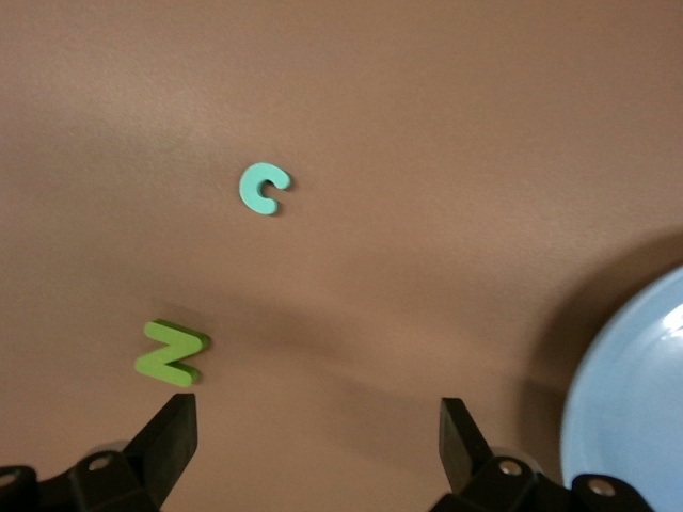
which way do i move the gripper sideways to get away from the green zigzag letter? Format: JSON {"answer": "right"}
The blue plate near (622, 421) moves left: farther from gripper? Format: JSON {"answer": false}
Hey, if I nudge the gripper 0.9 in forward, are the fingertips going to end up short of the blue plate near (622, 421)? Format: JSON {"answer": true}
